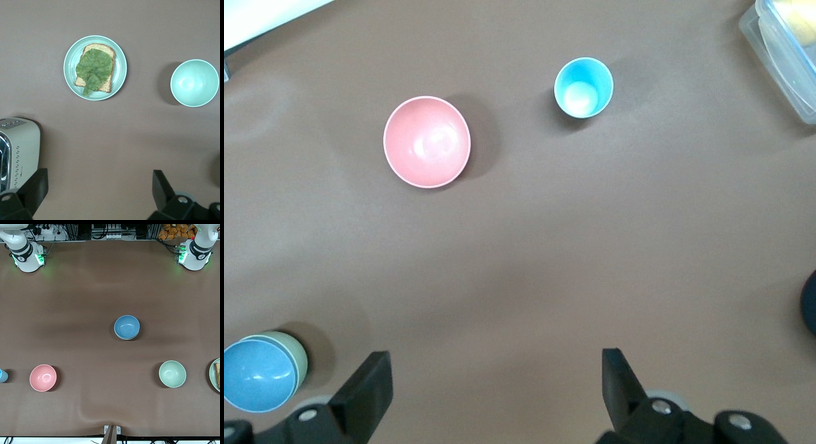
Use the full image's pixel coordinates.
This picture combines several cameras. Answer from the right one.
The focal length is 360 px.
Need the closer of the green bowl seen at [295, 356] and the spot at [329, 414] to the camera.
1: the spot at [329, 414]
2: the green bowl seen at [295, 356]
1
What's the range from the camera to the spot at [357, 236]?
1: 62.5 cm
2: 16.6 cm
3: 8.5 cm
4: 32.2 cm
1
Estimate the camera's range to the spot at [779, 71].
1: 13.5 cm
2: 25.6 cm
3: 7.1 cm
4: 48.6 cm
4
